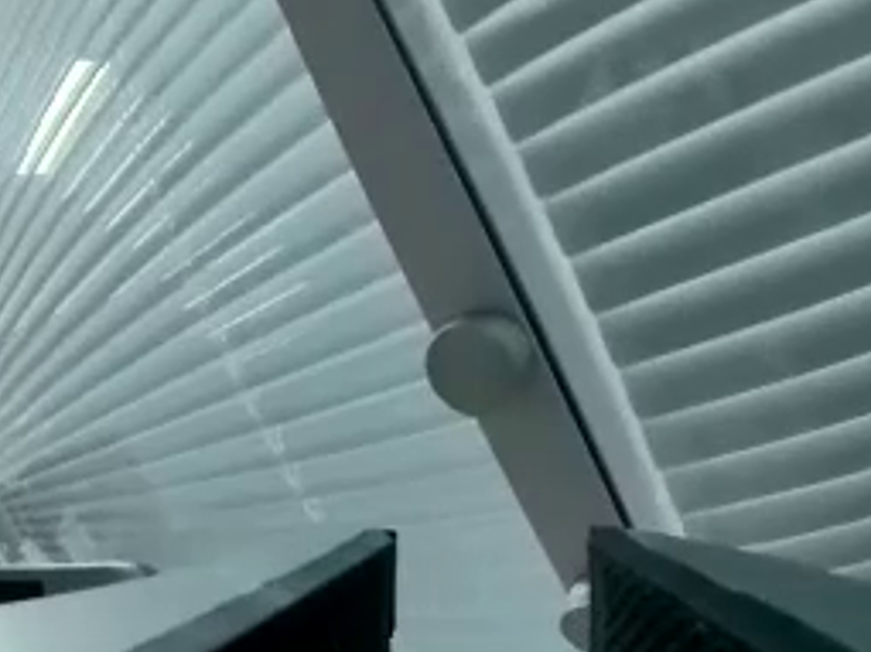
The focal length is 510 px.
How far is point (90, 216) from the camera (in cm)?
29.2
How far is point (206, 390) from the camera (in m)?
0.28
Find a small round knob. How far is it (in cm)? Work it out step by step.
Location: (483, 366)
Edge pixels: (431, 386), (526, 339)
Apparent size = √((526 - 431)² + (386 - 339)²) = 106 px
Real size ≈ 3.5 cm
Depth = focal length · real size / apparent size = 510 · 3.5 / 106 = 16.8 cm
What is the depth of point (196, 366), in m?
0.28
